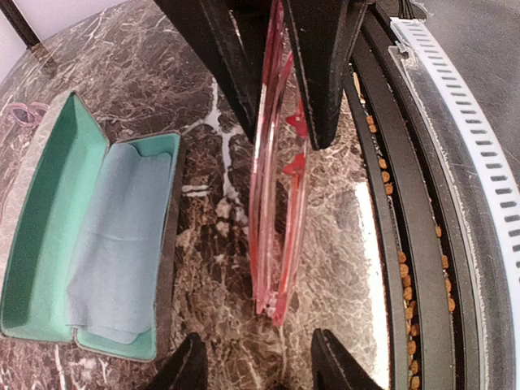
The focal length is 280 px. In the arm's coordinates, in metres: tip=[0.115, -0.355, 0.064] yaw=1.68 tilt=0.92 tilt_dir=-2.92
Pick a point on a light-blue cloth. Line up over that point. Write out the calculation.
Light-blue cloth: at (110, 290)
Spot straight below the gripper: (274, 340)
Gap right in the image ≈ -0.108 m
Gap up in the image ≈ 0.027 m
Image right, in the arm's axes = (cos(yaw), sin(yaw)) = (cos(1.68), sin(1.68)) = (-0.109, 0.994)
Image up, in the arm's axes = (-sin(yaw), cos(yaw)) = (-0.994, -0.109)
Move = gap right × image right + gap up × image up = -0.108 × (-0.109, 0.994) + 0.027 × (-0.994, -0.109) = (-0.015, -0.110) m
Goal = tip + move = (0.115, -0.355) + (-0.015, -0.110) = (0.100, -0.465) m
Distance to move = √((-0.015)² + (-0.110)²) = 0.111 m
Lined up before the move (within 0.02 m)? 0.111 ≥ 0.02, so no
